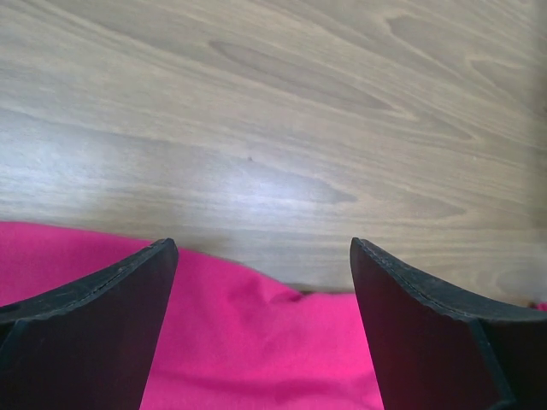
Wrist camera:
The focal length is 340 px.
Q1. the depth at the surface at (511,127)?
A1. Estimated at 352 mm.

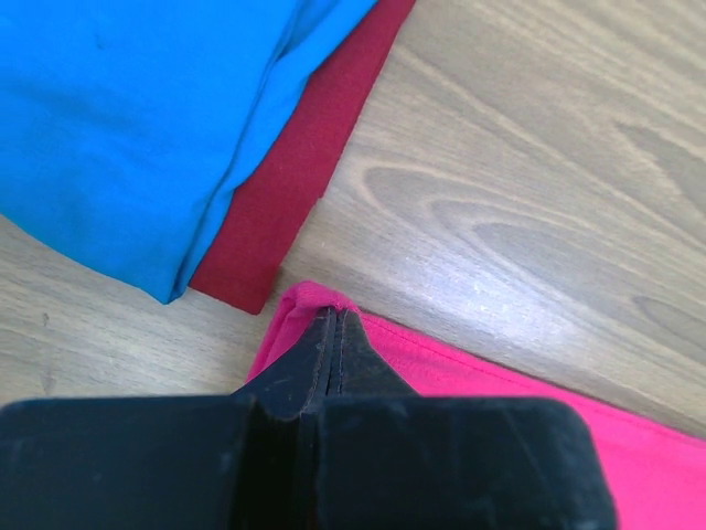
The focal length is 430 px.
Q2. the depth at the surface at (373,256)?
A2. Estimated at 192 mm.

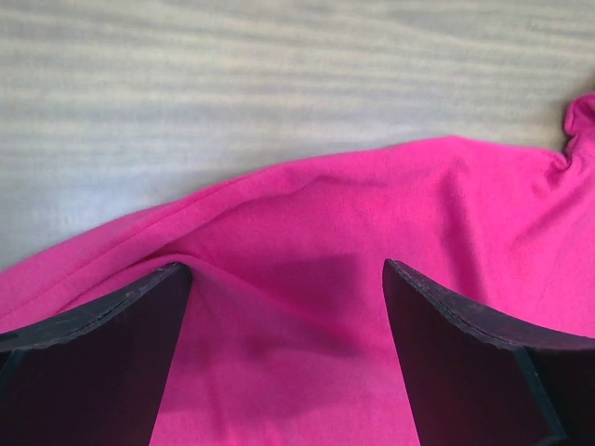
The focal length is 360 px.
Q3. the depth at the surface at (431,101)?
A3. Estimated at 170 mm.

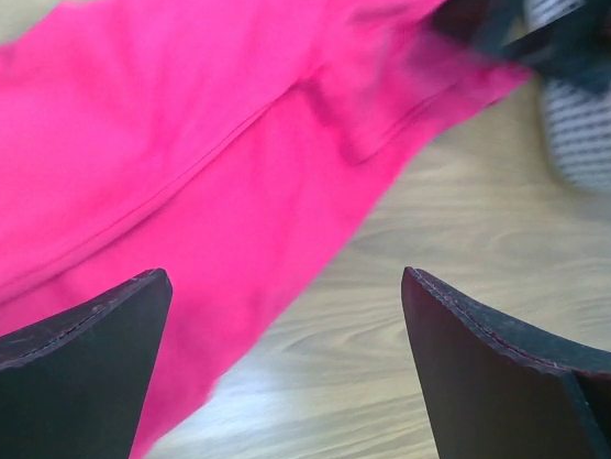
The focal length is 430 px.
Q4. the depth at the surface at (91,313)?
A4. Estimated at 102 mm.

